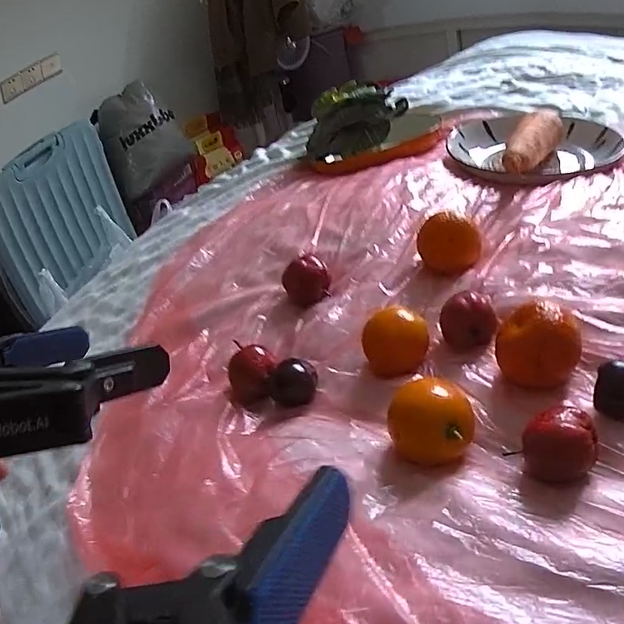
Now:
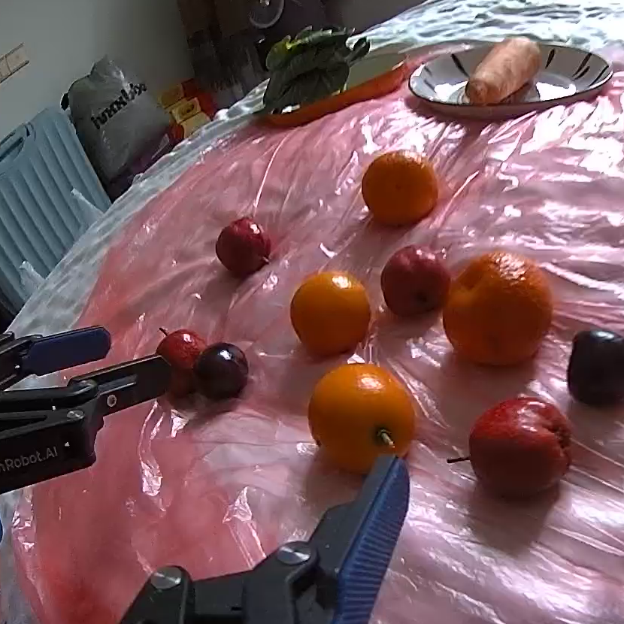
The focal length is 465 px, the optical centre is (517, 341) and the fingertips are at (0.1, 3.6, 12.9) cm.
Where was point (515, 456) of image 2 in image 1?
[559, 447]
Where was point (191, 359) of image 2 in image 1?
[266, 369]
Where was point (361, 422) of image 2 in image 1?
[436, 422]
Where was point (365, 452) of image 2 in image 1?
[438, 445]
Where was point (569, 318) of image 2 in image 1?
[592, 354]
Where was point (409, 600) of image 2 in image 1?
[476, 553]
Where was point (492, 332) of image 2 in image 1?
[539, 360]
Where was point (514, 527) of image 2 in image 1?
[555, 502]
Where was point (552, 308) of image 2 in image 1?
[582, 345]
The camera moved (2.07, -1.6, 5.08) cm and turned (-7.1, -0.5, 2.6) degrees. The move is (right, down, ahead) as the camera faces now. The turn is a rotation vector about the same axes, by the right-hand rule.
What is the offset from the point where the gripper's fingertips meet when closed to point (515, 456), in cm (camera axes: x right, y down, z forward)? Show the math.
Same point in image 1: (559, 447)
Lens distortion: small
Corrected for the turn = (559, 447) rotated by (7.1, 0.5, -2.6) degrees = (566, 386)
Shift in y = 386 - 456 = -70 px
Pixels from centre = 386 - 341 = 45 px
Depth = (focal length * move down - pixels from centre * move ahead) / shift = (465 * (-1.6) - 45 * 5.08) / (-70) = (-744 - 228.6) / (-70) = -972.6 / (-70) = 13.9 cm
Right of the camera = (x - centre x) * depth / focal length = (515 - 517) * 13.9 / 465 = -0.1 cm
Down from the camera = (y - centre y) * depth / focal length = (456 - 341) * 13.9 / 465 = 3.4 cm
From the fingertips = (right, down, depth) - fingertips = (-0.1, 3.4, 13.9) - (0.1, 3.6, 12.9) = (-0.2, -0.2, 1.0) cm
Between the fingers? maybe
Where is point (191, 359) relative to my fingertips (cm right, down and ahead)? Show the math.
Same point in image 1: (266, 369)
Lens distortion: too large to triangulate
Depth ~ 19.1 cm
Right of the camera ~ -16.4 cm
Down from the camera ~ 0.9 cm
From the fingertips = (right, down, depth) - fingertips = (-16.4, 0.9, 19.1) - (0.1, 3.6, 12.9) = (-16.5, -2.7, 6.2) cm
Between the fingers? no
